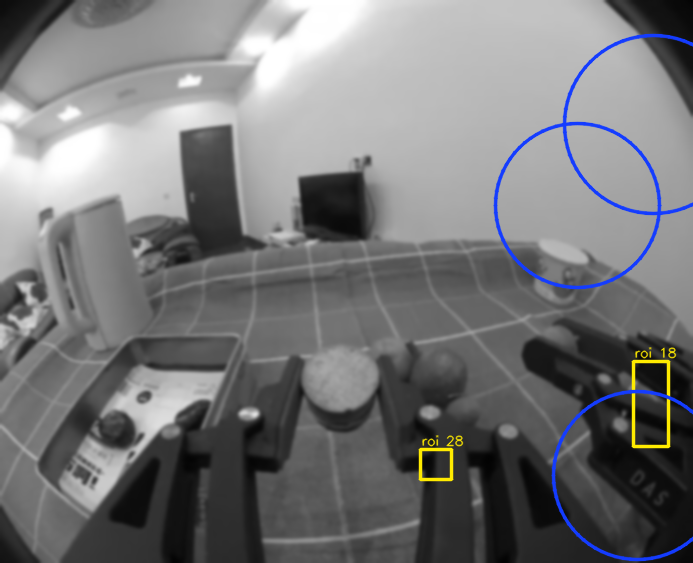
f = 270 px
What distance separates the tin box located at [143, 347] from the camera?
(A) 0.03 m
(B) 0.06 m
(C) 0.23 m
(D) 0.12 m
C
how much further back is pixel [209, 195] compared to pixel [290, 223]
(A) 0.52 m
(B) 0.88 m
B
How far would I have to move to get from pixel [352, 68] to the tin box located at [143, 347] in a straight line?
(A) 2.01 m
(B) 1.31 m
A
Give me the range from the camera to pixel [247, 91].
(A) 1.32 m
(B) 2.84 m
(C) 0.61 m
B
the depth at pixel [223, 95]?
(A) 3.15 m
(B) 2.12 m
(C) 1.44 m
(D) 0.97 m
A
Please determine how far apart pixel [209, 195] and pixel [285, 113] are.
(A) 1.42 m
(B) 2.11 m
B
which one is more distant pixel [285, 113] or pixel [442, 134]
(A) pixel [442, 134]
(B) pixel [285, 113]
B
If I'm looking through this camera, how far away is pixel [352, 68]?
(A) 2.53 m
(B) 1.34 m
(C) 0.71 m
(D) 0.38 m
B
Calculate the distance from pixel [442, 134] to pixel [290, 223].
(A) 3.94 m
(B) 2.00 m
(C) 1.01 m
B
